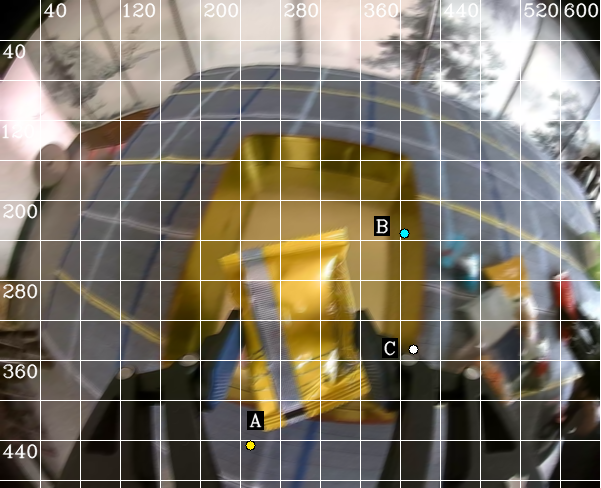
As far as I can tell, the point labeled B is 21 cm from the camera.
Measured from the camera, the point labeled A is 14 cm away.
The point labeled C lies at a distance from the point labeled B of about 11 cm.
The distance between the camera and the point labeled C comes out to 13 cm.
